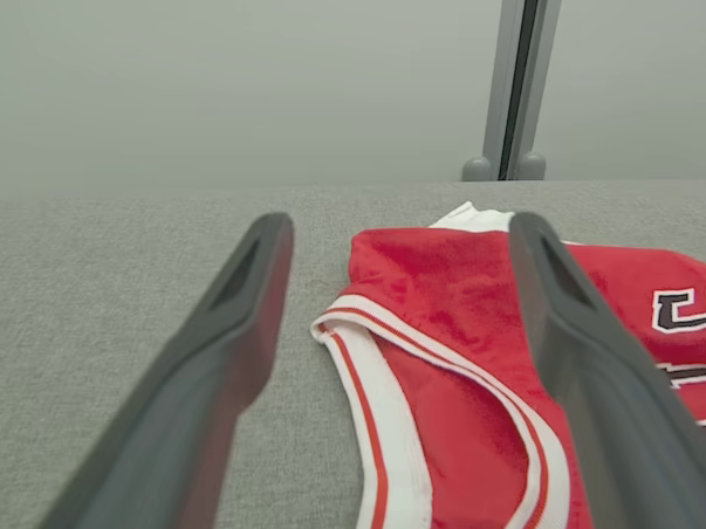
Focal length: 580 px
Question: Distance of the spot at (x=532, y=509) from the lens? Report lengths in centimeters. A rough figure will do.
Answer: ~19cm

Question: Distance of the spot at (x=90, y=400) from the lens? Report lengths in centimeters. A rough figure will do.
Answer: ~26cm

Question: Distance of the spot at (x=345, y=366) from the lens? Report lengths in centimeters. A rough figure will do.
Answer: ~26cm

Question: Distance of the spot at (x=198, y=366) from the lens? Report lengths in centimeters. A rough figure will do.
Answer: ~7cm

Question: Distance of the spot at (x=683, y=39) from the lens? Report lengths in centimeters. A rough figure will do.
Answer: ~69cm

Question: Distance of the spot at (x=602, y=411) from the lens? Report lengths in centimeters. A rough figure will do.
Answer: ~7cm

